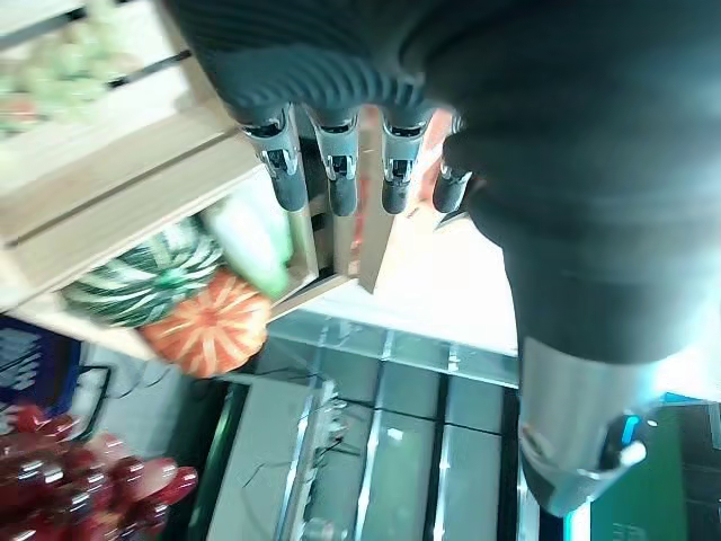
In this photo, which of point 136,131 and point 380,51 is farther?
point 136,131

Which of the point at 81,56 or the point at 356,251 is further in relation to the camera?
the point at 356,251

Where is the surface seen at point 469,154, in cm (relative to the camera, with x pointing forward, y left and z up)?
(6.2, -1.8, 2.4)

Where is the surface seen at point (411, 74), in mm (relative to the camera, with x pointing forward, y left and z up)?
(61, -8, 38)

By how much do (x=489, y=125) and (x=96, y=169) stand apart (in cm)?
52.5

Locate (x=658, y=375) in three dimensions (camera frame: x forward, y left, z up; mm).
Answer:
(61, -51, -14)

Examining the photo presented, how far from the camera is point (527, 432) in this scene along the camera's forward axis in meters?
0.09

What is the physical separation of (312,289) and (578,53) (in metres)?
0.84

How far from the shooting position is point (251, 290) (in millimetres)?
692

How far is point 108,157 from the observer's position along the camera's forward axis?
43.6 centimetres

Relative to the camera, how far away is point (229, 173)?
1.484ft

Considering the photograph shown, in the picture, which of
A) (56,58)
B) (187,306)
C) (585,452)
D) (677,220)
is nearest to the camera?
(677,220)

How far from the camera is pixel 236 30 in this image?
0.203ft

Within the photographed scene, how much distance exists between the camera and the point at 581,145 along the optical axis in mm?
49

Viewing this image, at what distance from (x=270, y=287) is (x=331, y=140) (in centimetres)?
62.9

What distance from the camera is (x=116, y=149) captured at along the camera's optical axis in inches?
17.40

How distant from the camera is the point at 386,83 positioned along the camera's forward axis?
0.233 ft

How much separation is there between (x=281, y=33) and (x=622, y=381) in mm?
90

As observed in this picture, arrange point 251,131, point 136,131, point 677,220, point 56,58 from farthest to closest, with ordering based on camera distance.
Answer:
point 136,131
point 56,58
point 251,131
point 677,220

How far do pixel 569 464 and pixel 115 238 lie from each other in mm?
474

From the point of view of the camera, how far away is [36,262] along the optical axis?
0.38 meters

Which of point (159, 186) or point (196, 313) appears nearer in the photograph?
point (159, 186)

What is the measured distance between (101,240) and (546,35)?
481mm
